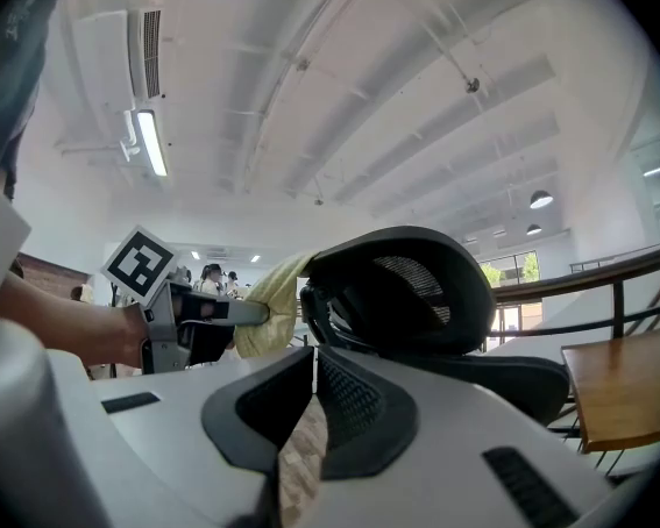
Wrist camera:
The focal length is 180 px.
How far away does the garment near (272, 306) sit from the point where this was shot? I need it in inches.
8.2in.
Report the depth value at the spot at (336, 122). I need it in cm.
240.1cm.
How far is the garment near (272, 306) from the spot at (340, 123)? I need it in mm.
3241mm.
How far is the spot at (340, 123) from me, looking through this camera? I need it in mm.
2429mm.
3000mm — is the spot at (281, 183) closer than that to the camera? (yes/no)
No.
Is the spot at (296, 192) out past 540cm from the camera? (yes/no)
No.
